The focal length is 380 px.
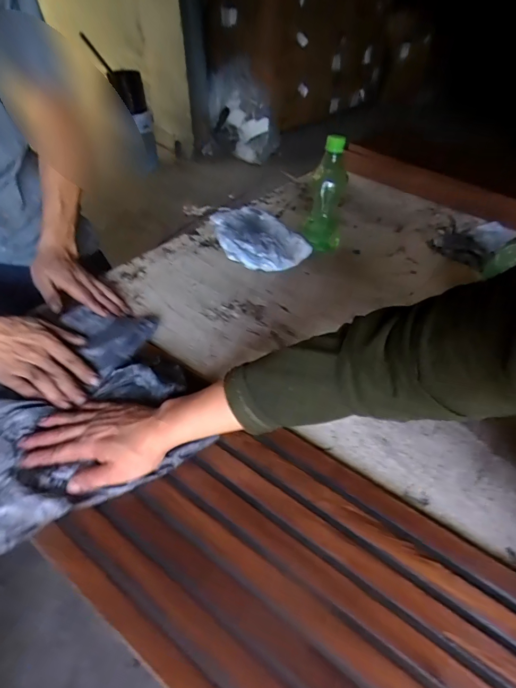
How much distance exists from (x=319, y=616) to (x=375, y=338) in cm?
24.6

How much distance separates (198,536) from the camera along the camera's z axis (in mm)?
375

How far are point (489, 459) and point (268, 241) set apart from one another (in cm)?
50.0

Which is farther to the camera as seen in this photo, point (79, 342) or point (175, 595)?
point (79, 342)

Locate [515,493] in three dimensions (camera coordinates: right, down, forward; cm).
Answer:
(29.2, 16.9, 43.4)

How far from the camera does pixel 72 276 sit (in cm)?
57.6

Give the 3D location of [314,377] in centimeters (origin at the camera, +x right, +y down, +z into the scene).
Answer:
(4.9, 2.9, 33.4)

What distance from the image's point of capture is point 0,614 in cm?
97.3

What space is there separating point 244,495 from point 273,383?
0.138 metres

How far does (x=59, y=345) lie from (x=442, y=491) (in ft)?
1.618

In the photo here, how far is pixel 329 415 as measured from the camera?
1.155ft

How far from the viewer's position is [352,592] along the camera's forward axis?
0.347 metres

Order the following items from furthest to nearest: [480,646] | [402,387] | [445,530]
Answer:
[445,530]
[480,646]
[402,387]

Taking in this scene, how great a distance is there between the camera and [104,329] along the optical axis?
541 millimetres

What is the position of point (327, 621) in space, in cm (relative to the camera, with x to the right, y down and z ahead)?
(6.0, 24.0, 33.1)

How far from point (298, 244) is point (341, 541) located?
1.675 feet

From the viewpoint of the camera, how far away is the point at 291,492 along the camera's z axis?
0.406 m

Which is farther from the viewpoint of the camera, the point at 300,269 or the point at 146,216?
the point at 146,216

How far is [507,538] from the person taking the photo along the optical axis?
397mm

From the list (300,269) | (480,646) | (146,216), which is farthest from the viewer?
(146,216)

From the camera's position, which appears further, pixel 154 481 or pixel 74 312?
pixel 74 312

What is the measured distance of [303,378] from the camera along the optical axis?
13.37 inches

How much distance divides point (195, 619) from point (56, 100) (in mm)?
2229
